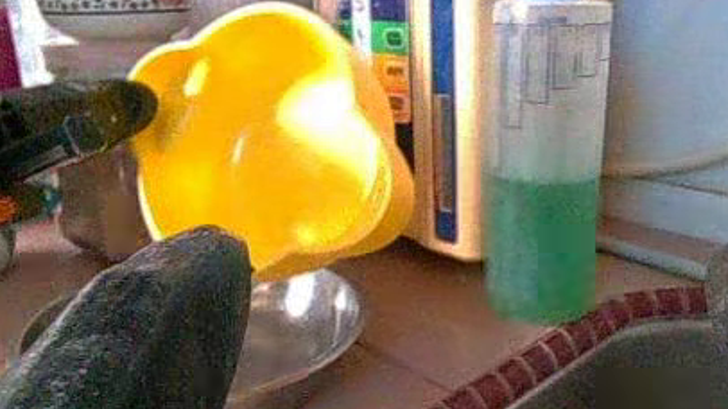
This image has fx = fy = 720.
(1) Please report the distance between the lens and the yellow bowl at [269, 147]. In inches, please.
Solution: ~12.9 in
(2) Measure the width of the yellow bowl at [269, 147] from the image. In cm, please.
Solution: ~11.4 cm
